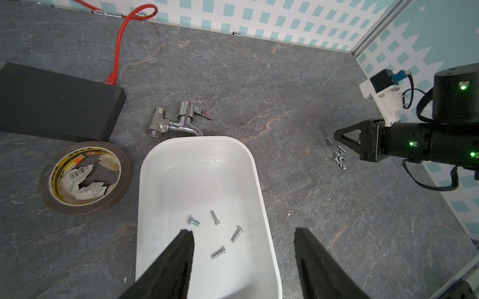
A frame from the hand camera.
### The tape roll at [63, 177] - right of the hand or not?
no

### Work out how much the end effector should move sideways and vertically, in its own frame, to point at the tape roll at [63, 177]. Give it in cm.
25.3 cm to the left, then 5.7 cm down

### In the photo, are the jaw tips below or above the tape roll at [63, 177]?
below

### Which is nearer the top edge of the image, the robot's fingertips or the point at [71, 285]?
the robot's fingertips

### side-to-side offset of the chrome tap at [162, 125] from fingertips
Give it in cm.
14.1 cm to the left

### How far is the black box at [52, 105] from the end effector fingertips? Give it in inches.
13.6 in

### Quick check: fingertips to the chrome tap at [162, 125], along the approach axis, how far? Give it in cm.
21.7 cm

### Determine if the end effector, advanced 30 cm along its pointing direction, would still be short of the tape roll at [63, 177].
no

